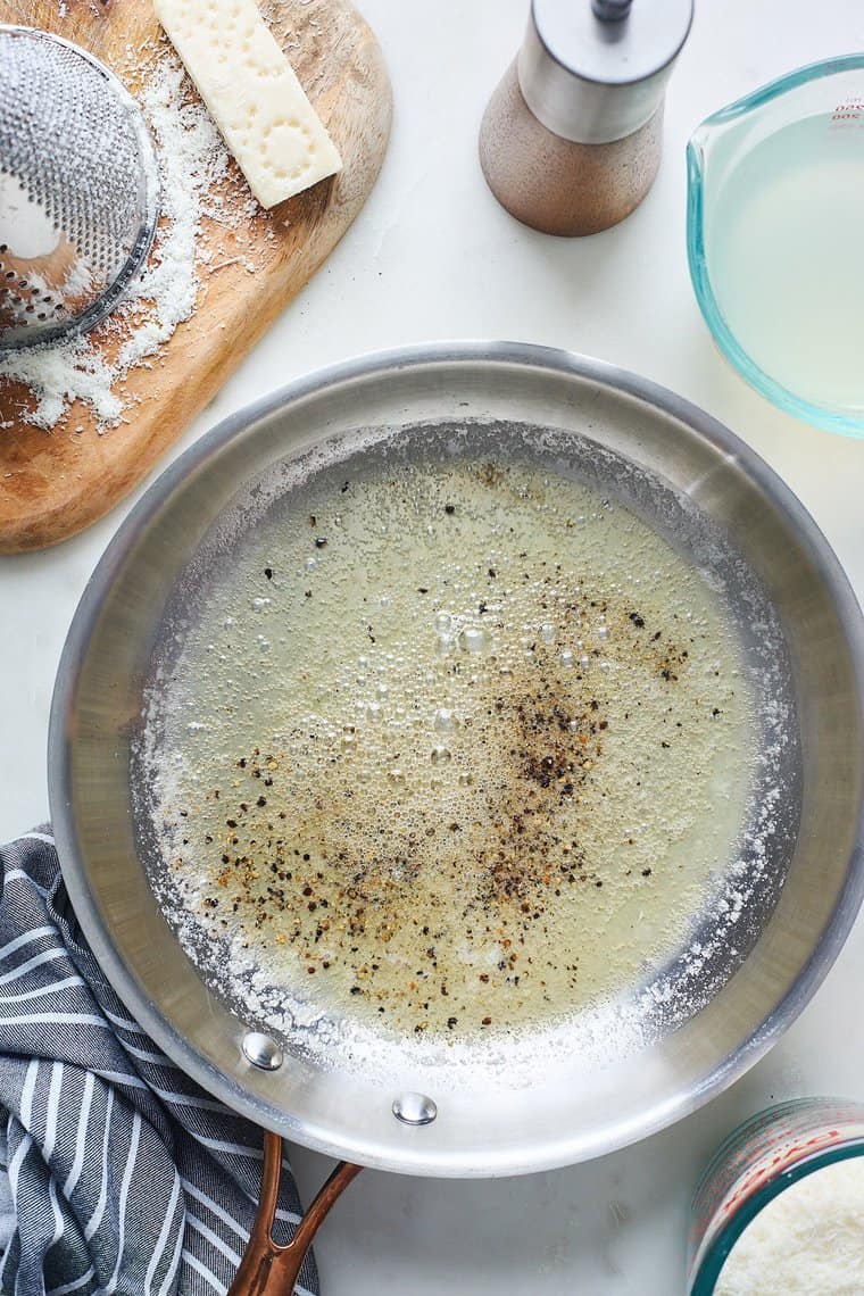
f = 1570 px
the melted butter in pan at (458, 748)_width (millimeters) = 229
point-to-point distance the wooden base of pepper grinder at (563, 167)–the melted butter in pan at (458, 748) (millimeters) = 217
